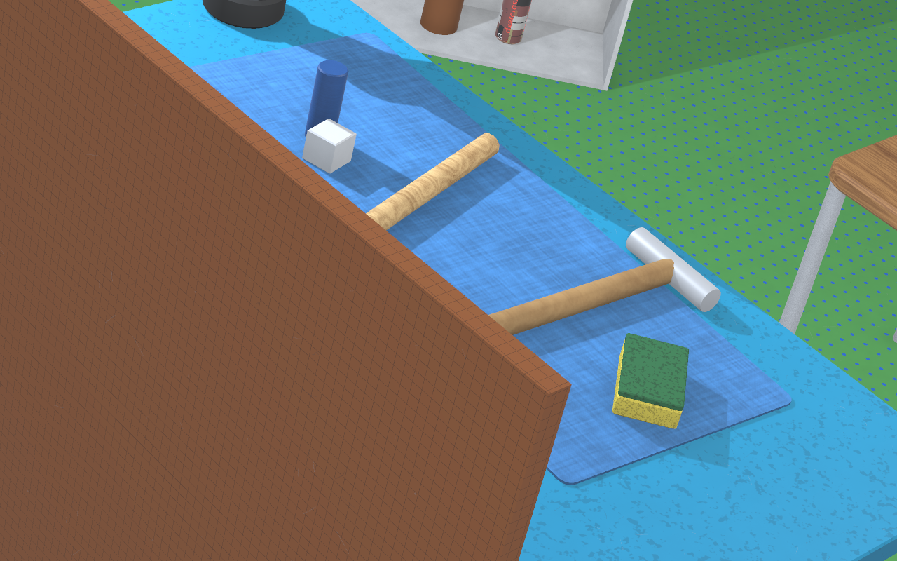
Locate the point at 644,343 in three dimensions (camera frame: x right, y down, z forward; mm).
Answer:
(180, 58, 2027)

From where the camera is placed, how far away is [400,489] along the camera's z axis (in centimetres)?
147.1

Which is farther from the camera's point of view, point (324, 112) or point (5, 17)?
point (324, 112)

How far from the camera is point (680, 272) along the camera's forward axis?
2148mm

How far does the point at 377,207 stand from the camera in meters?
2.124

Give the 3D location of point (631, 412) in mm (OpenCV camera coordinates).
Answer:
(164, 118, 1972)

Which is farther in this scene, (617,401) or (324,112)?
(324,112)

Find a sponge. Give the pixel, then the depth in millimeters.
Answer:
(651, 381), 1982 millimeters

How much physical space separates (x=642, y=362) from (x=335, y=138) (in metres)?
0.405

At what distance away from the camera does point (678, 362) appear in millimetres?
2013

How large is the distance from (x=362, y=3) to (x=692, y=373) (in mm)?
2321

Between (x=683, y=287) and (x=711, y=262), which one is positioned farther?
(x=711, y=262)

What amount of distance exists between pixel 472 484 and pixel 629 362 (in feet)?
1.990

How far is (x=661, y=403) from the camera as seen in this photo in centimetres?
196.2

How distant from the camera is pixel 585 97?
415.7cm

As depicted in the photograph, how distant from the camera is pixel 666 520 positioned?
1.878m

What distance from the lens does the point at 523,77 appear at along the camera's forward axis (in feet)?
13.679

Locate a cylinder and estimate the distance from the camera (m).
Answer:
[327, 93], 2.202 m

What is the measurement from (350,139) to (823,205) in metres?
1.227
